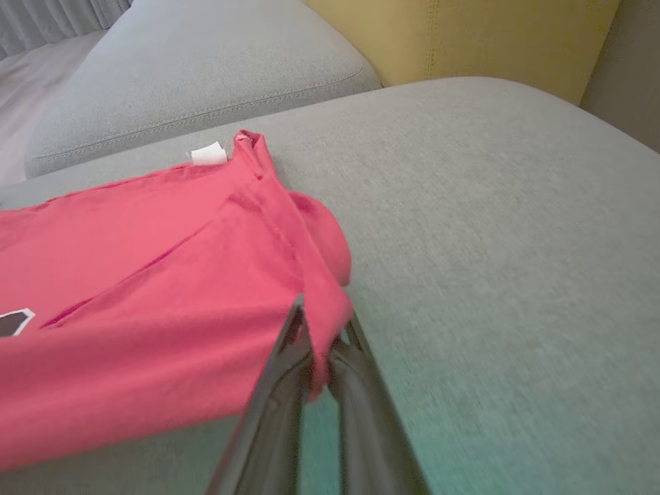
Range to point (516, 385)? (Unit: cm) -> 13.8
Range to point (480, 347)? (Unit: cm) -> 14.9
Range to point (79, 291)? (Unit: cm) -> 17.5
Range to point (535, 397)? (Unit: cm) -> 13.4
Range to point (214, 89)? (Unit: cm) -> 49.3
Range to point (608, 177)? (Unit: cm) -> 23.4
